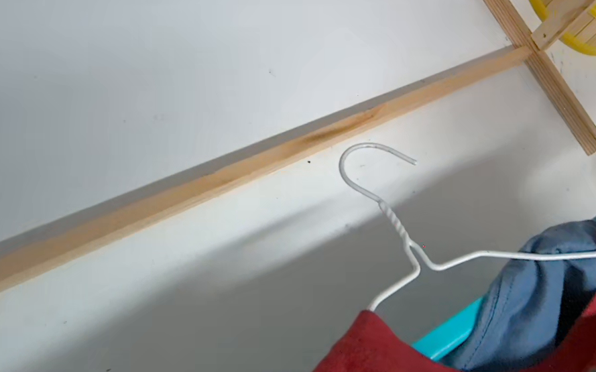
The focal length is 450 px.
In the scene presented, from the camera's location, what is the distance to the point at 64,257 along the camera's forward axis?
12.32 inches

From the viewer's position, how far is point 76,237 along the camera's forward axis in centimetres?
31.3

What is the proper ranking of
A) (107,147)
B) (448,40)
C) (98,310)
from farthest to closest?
(448,40), (107,147), (98,310)

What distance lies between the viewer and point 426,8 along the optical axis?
47.3 centimetres

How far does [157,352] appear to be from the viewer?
30.5 centimetres

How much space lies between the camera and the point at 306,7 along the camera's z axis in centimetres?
43.2

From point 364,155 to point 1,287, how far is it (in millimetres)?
234

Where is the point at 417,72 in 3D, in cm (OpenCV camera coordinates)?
(11.9, -10.7, 43.5)

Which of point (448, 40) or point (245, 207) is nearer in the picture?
point (245, 207)

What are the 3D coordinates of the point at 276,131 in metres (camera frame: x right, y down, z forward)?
(-0.013, -0.042, 0.377)

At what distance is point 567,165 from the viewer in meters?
0.435

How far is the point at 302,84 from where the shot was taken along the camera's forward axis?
0.398m

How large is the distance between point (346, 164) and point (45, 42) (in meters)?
0.222

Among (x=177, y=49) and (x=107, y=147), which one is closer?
(x=107, y=147)

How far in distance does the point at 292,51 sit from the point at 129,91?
0.422 feet

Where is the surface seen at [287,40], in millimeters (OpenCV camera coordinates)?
(-7, -122, 412)

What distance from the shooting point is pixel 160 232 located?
0.331 m

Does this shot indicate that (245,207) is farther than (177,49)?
No

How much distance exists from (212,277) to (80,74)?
6.40 inches

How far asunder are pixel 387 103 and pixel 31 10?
0.262 m

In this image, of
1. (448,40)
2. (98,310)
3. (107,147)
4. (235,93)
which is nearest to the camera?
(98,310)

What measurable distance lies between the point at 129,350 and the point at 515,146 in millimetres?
358

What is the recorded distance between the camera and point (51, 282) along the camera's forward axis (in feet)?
1.016
